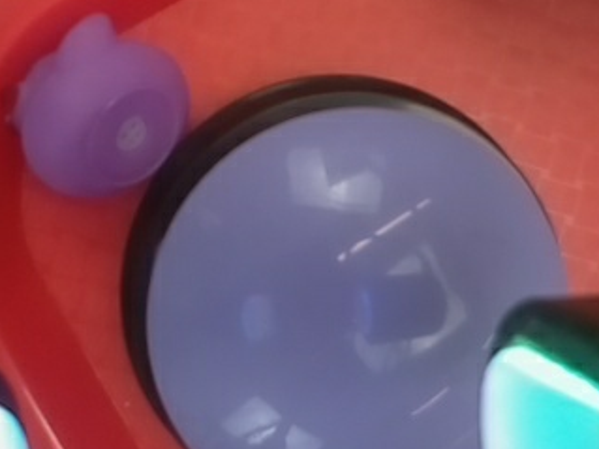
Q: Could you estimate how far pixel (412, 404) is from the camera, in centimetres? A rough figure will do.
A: 11 centimetres
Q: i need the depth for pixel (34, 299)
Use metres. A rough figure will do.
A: 0.13 metres
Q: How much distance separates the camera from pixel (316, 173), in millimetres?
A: 109 millimetres
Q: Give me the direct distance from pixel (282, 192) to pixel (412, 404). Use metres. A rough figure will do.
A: 0.04 metres
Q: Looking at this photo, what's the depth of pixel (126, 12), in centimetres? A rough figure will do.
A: 13 centimetres
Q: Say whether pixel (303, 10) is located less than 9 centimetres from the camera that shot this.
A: nope
